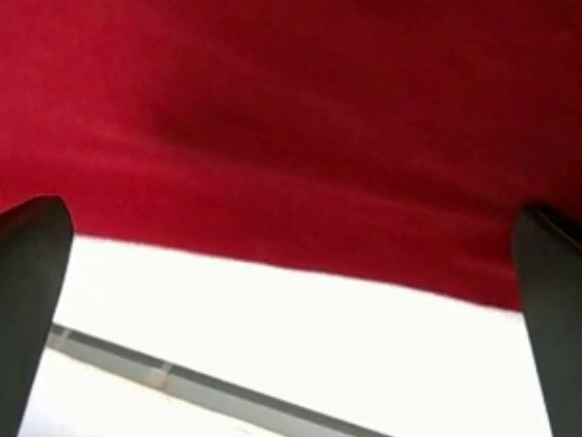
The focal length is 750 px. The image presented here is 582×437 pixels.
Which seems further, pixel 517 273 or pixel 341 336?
pixel 341 336

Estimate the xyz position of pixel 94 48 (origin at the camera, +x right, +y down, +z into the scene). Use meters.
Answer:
(-0.042, -0.036, 0.158)

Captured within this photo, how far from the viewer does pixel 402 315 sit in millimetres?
201

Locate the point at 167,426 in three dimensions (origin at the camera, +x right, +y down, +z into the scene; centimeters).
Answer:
(-6.1, 10.2, 38.5)

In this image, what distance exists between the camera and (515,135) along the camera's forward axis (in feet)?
0.42

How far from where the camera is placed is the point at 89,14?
15.1 centimetres

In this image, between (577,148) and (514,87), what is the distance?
1.6 centimetres

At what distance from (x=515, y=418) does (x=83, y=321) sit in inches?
7.02

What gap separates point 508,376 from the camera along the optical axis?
0.20 metres

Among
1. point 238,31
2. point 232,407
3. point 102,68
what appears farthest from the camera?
point 232,407

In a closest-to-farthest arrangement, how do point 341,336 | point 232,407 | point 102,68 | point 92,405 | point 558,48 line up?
point 558,48 < point 102,68 < point 341,336 < point 232,407 < point 92,405

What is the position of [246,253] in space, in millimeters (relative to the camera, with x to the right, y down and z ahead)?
(-12, 9, 205)

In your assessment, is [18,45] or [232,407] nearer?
[18,45]

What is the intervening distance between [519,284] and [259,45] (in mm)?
69

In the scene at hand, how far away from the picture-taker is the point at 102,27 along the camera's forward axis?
0.500ft

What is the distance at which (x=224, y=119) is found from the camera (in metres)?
0.16

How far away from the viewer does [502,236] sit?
0.501ft

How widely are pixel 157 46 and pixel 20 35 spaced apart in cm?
3.8

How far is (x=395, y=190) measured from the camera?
154 millimetres

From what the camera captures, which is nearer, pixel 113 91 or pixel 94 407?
pixel 113 91

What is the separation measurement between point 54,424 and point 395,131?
437 mm

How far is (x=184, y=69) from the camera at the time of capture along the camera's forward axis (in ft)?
0.50

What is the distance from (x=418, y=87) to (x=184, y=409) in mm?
251
